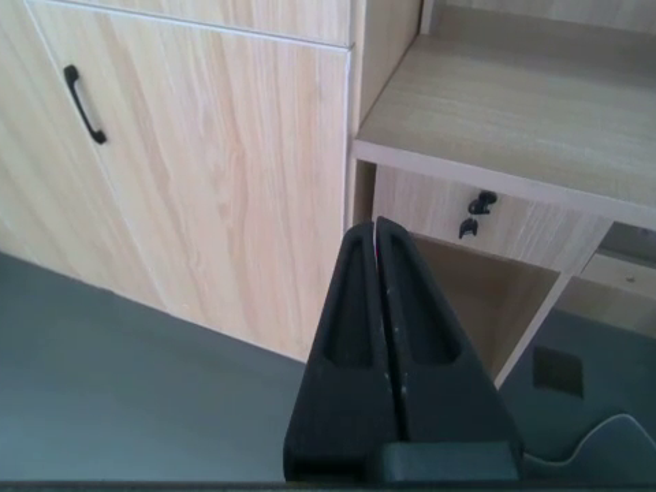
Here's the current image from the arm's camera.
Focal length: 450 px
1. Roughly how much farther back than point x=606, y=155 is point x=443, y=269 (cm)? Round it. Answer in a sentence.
The camera's distance to point x=443, y=269 is greater than its distance to point x=606, y=155 by 60 centimeters.
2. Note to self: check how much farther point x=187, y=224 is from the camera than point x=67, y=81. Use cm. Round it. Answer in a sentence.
With point x=67, y=81 set to zero depth, point x=187, y=224 sits at 17 centimeters.
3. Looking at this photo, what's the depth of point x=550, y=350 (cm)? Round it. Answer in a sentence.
The image puts point x=550, y=350 at a depth of 118 centimeters.
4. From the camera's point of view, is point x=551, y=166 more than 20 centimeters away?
Yes.
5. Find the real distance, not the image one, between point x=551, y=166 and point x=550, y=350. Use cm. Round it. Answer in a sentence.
As the crow flies, point x=551, y=166 to point x=550, y=350 is 81 centimeters.
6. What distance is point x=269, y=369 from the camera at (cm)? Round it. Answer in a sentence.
From where the picture was taken, point x=269, y=369 is about 109 centimeters away.
